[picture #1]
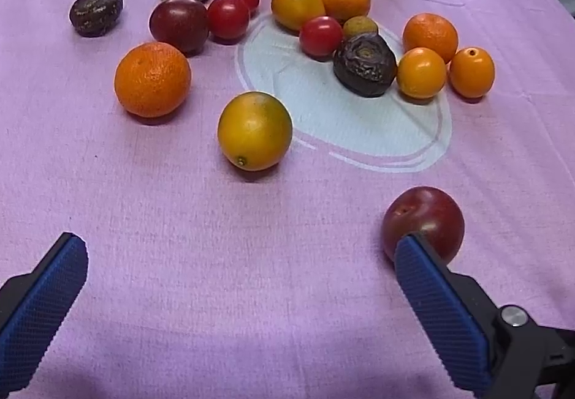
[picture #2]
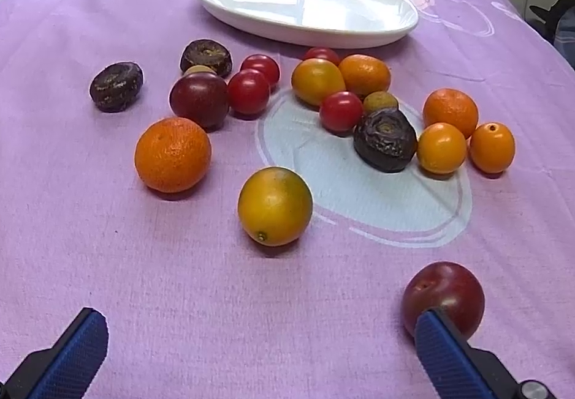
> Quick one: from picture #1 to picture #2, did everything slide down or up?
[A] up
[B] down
[B]
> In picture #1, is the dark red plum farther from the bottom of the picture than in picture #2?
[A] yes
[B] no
[A]
